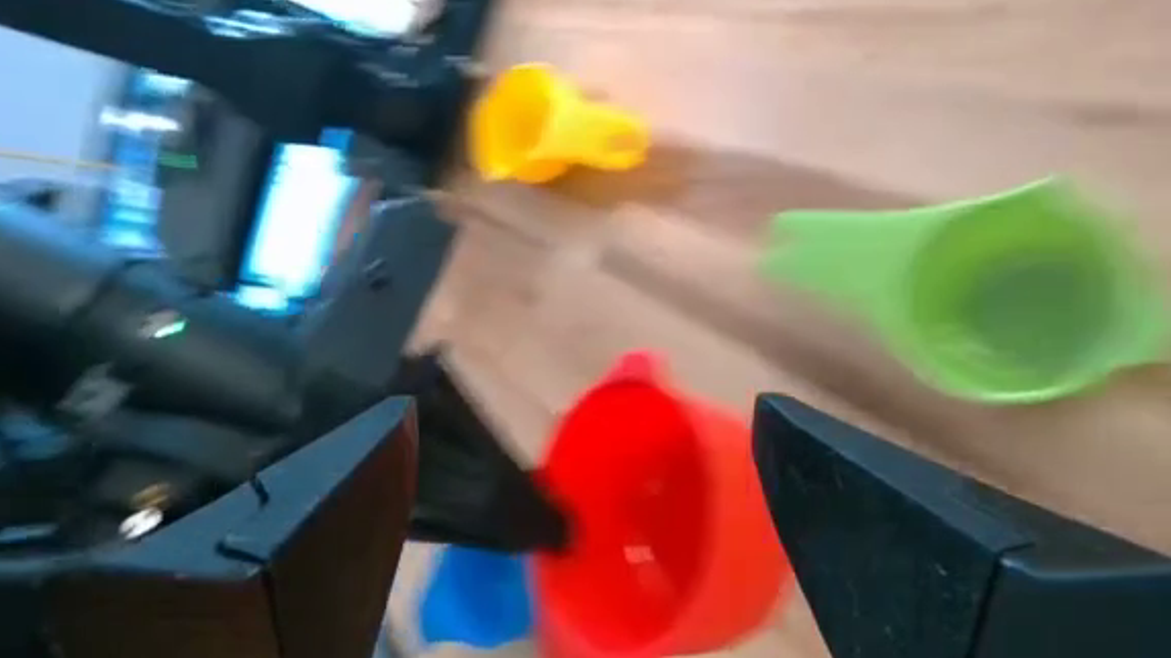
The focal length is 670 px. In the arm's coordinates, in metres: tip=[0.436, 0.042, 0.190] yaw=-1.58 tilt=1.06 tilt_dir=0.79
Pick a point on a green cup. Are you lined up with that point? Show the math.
Green cup: pixel (1000, 285)
Going straight down, the gripper lands at: (1010, 467)
Error right in the picture ≈ 0.009 m
Error up in the picture ≈ 0.062 m
Picture right, in the arm's axes = (cos(yaw), sin(yaw)) = (cos(-1.58), sin(-1.58)) = (-0.009, -1.000)
Picture up, in the arm's axes = (-sin(yaw), cos(yaw)) = (1.000, -0.009)
Move = error right * picture right + error up * picture up = 0.009 * (-0.009, -1.000) + 0.062 * (1.000, -0.009) = (0.062, -0.010) m
Goal = tip + move = (0.436, 0.042) + (0.062, -0.010) = (0.498, 0.032) m
Distance to move = sqrt(0.062^2 + (-0.010)^2) = 0.063 m
Lined up (within 0.02 m)? 0.063 >= 0.02, so no
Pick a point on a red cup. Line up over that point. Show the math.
Red cup: pixel (661, 585)
Going straight down, the gripper lands at: (1010, 467)
Error right in the picture ≈ -0.074 m
Error up in the picture ≈ -0.038 m
Picture right, in the arm's axes = (cos(yaw), sin(yaw)) = (cos(-1.58), sin(-1.58)) = (-0.009, -1.000)
Picture up, in the arm's axes = (-sin(yaw), cos(yaw)) = (1.000, -0.009)
Move = error right * picture right + error up * picture up = -0.074 * (-0.009, -1.000) + (-0.038) * (1.000, -0.009) = (-0.037, 0.074) m
Goal = tip + move = (0.436, 0.042) + (-0.037, 0.074) = (0.399, 0.116) m
Distance to move = sqrt((-0.037)^2 + 0.074^2) = 0.083 m
Lined up already (within 0.02 m)? 0.083 >= 0.02, so no
